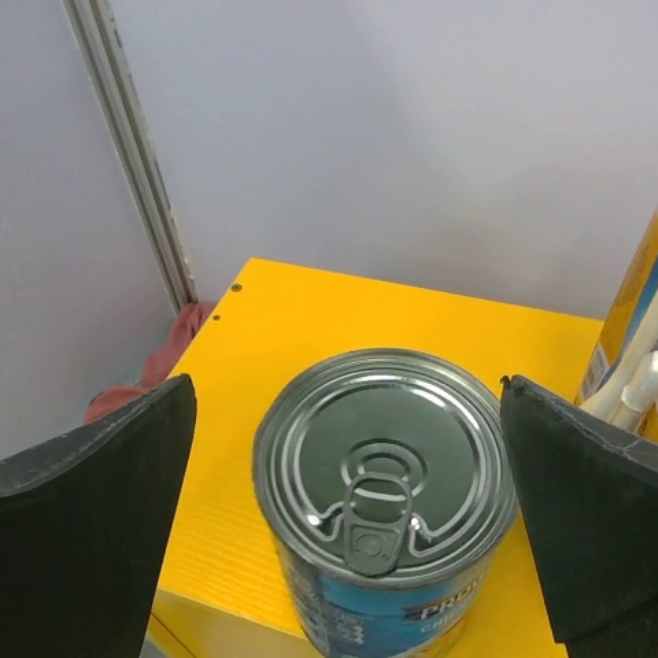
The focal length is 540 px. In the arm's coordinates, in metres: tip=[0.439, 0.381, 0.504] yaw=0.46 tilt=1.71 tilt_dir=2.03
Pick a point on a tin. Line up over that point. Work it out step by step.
Tin: pixel (384, 485)
Where the gripper would land: (348, 458)
Offset right in the image ≈ 0.011 m
Offset up in the image ≈ -0.009 m
Image right, in the arm's axes = (cos(yaw), sin(yaw)) = (cos(0.46), sin(0.46)) = (0.896, 0.444)
Image up, in the arm's axes = (-sin(yaw), cos(yaw)) = (-0.444, 0.896)
Move = offset right * image right + offset up * image up = 0.011 * (0.896, 0.444) + (-0.009) * (-0.444, 0.896) = (0.014, -0.003) m
Target = tip + move = (0.439, 0.381) + (0.014, -0.003) = (0.453, 0.378) m
Length of the move = sqrt(0.014^2 + (-0.003)^2) = 0.014 m
Already lined up (within 0.02 m)? 0.014 < 0.02, so yes
